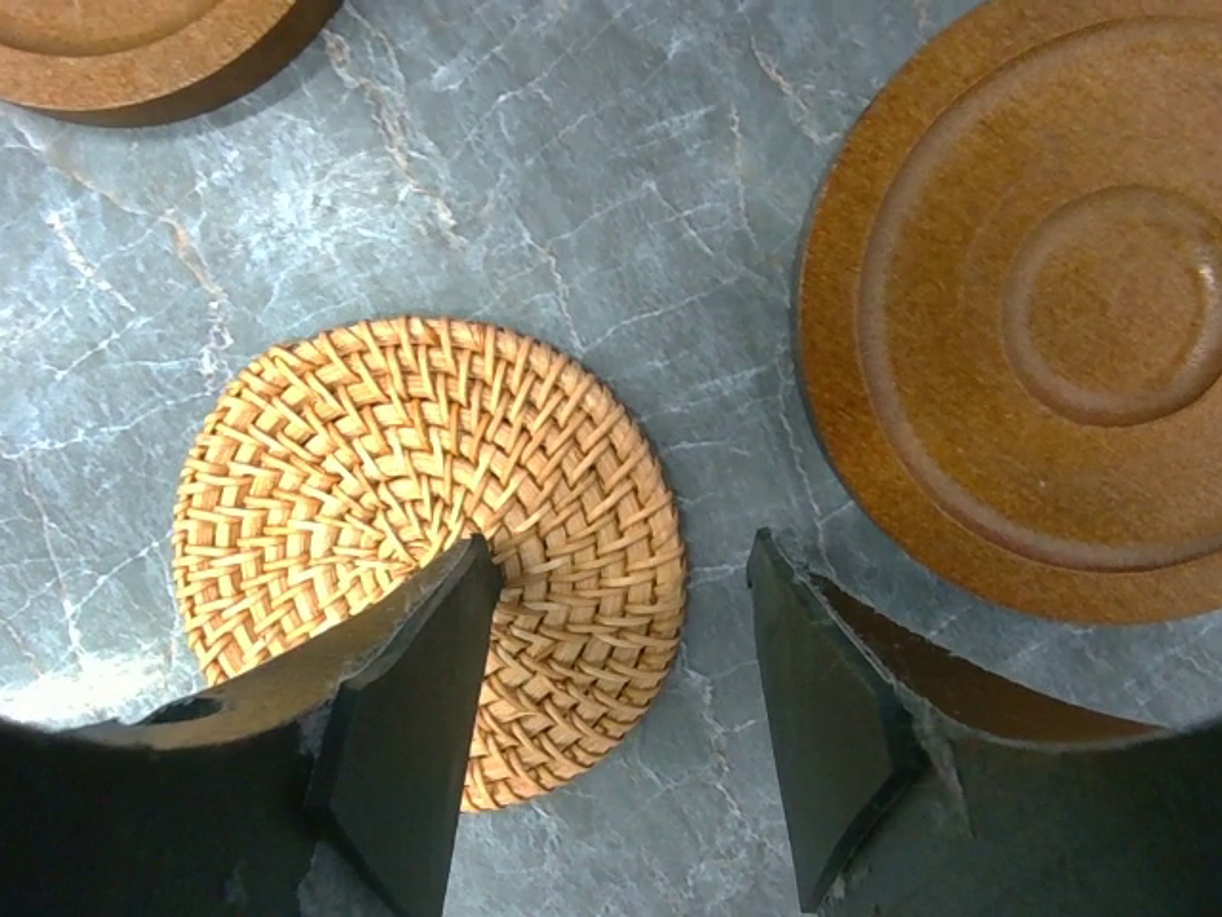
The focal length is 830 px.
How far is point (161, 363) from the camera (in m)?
0.161
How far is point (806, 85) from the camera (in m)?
0.146
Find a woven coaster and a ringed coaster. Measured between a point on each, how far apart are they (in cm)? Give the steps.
Woven coaster: at (403, 434), depth ≈ 15.4 cm
Ringed coaster: at (1117, 316), depth ≈ 14.3 cm
Offset across the image ≈ 12.9 cm
Depth offset = 15.4 − 14.3 = 1.1 cm
Straight-line distance = √(offset across the image² + depth offset²) = √(12.9² + 1.1²) = 12.9 cm
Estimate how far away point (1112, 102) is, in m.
0.134
